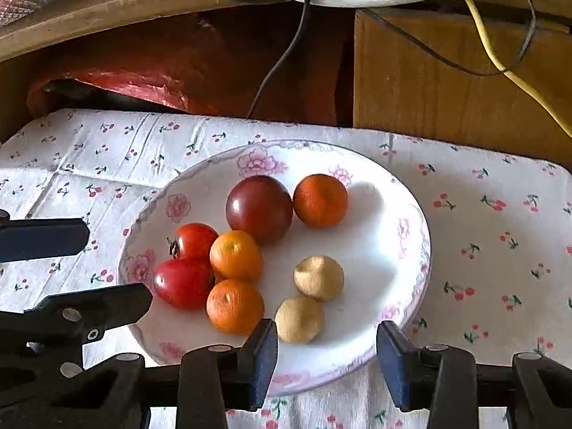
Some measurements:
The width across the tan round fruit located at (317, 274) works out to 27 millimeters.
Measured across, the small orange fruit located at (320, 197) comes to 34 millimeters.
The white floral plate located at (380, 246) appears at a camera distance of 253 millimeters.
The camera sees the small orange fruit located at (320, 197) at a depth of 252 millimeters.
